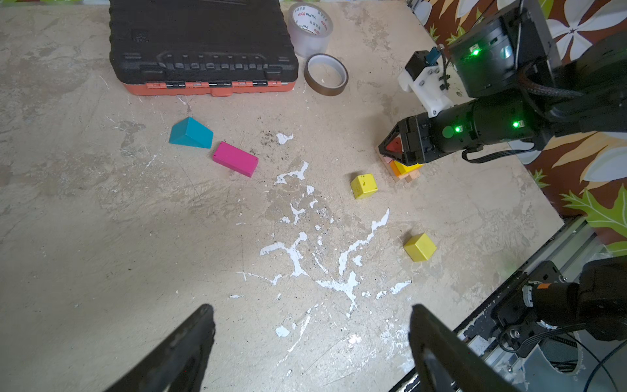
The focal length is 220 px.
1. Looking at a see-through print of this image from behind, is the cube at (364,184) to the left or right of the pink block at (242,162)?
left
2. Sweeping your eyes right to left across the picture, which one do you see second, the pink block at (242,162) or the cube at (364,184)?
the pink block
